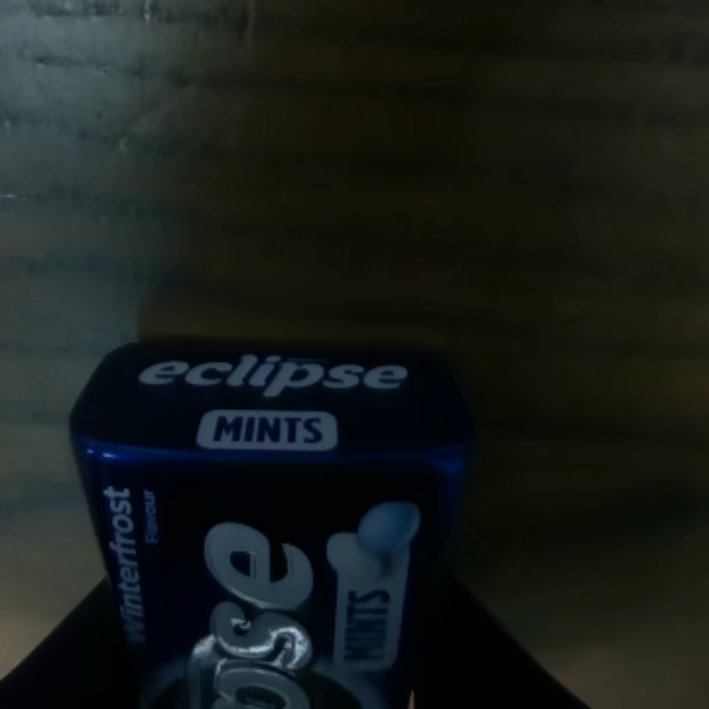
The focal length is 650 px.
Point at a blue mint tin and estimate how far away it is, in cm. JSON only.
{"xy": [274, 515], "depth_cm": 5.7}
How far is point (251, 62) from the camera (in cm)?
6.3
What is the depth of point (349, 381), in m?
0.07
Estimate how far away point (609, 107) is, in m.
0.06
